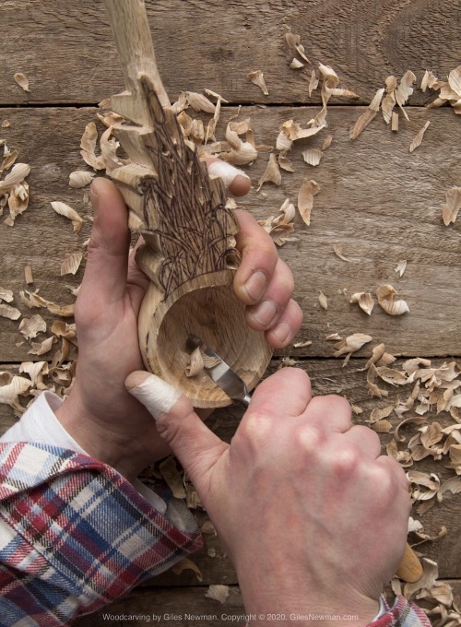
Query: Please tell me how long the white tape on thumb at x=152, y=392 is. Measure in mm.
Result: 30mm
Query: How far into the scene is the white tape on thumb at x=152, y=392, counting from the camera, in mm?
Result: 508mm
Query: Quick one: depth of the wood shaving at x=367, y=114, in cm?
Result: 59.9cm
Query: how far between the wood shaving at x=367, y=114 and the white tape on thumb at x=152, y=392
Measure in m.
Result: 0.239m
